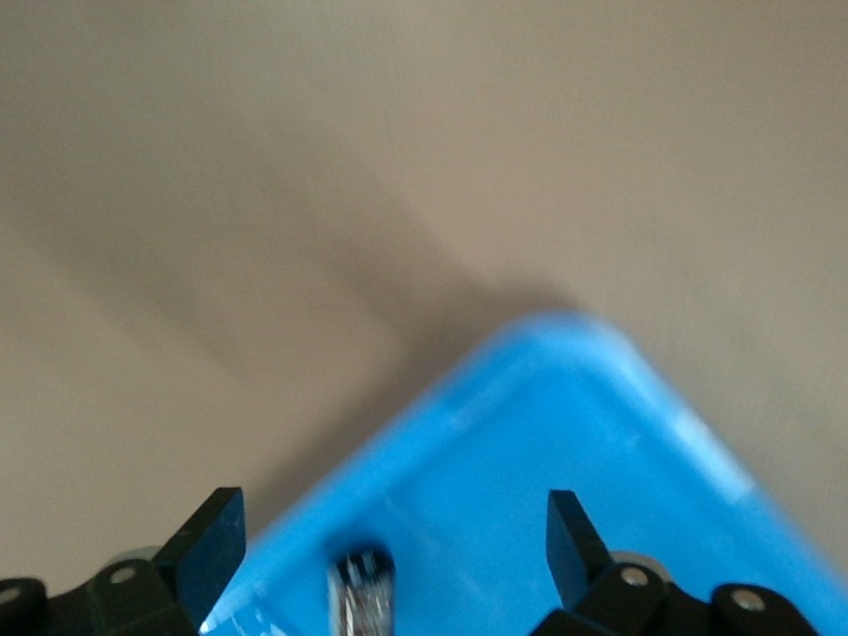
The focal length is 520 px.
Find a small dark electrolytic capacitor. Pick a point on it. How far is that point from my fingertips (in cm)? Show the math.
Where the fingertips would meet: pixel (396, 517), depth: about 16.4 cm
Small dark electrolytic capacitor: pixel (362, 588), depth: about 21.8 cm
Forward = object depth - fingertip depth = 21.8 - 16.4 = 5.4 cm
Right of the fingertips: about -1.8 cm
Down from the fingertips: about 5.1 cm
Distance = sqrt(forward^2 + right^2 + down^2) = sqrt(5.4^2 + (-1.8)^2 + 5.1^2) = 7.6 cm
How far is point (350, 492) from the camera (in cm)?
19.7
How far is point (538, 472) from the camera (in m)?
0.22
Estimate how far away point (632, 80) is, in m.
0.19
